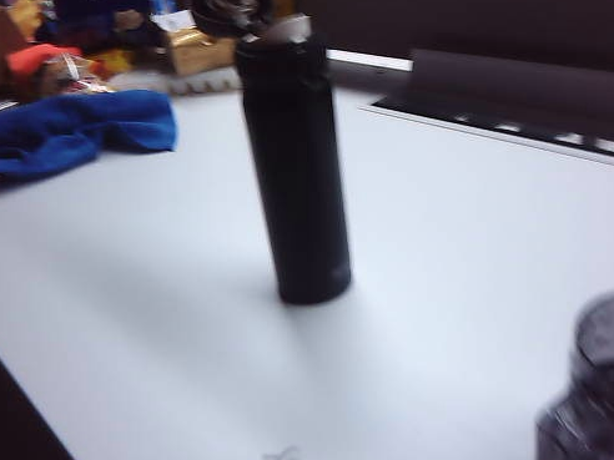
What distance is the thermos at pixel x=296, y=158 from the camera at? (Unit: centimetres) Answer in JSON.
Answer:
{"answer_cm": 38.4}
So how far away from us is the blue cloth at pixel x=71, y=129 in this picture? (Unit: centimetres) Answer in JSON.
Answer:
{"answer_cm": 83.1}
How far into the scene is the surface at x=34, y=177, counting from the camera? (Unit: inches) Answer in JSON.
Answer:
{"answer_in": 29.7}
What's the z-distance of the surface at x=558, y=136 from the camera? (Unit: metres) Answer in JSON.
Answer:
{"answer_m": 0.646}
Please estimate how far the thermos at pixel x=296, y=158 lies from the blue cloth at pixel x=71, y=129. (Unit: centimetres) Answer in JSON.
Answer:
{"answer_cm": 56.5}
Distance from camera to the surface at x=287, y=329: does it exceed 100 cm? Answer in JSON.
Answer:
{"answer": false}
